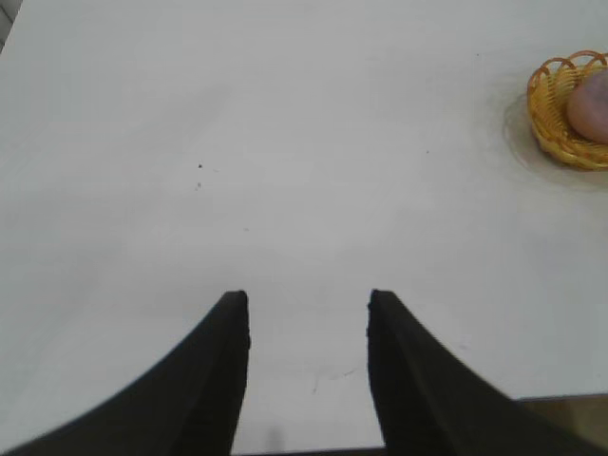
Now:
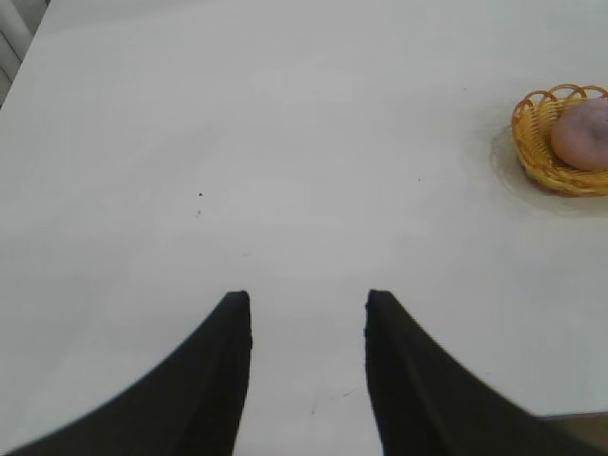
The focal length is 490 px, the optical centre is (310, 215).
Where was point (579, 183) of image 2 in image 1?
[594, 157]
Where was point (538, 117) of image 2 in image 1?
[554, 86]
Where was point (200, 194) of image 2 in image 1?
[200, 165]
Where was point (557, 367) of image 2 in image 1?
[564, 347]
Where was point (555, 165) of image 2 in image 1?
[570, 138]
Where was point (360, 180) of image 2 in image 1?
[366, 152]
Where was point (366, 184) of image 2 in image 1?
[372, 156]
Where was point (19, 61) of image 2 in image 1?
[10, 21]
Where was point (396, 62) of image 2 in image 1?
[406, 25]
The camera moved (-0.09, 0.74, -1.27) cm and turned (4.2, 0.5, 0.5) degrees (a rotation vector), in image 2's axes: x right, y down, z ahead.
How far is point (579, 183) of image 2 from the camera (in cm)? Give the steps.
In image 1: (594, 157)
Lens distortion: small
With the camera's turn undone = (594, 157) rotated by (-4.2, -0.5, -0.5) degrees = (586, 191)
Disparity in y = 191 − 183 = 8 px, too small to triangulate
Depth ≈ 40.1 cm
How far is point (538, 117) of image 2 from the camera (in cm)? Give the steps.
In image 1: (554, 86)
Lens distortion: small
With the camera's turn undone = (554, 86) rotated by (-4.2, -0.5, -0.5) degrees = (544, 122)
Disparity in x = 544 − 538 = 6 px, too small to triangulate
Depth ≈ 44.2 cm
